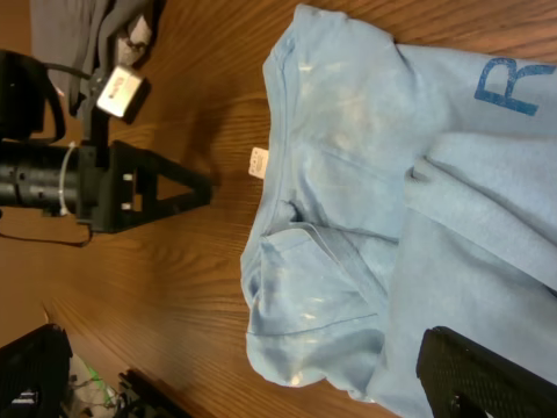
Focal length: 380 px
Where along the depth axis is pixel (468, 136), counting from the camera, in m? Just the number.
0.209
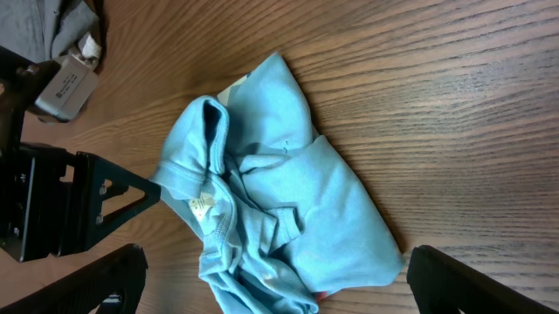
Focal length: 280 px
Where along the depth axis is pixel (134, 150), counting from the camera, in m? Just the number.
0.424
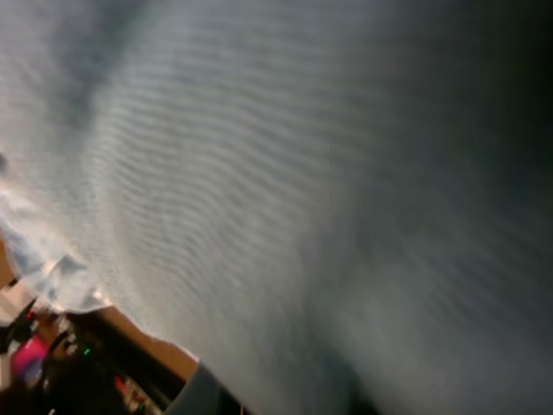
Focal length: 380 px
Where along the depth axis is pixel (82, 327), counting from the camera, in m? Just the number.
0.427
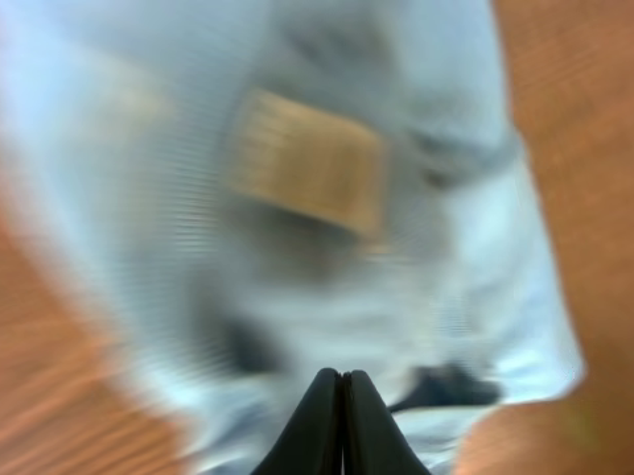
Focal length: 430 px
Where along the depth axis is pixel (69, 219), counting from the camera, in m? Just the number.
0.173
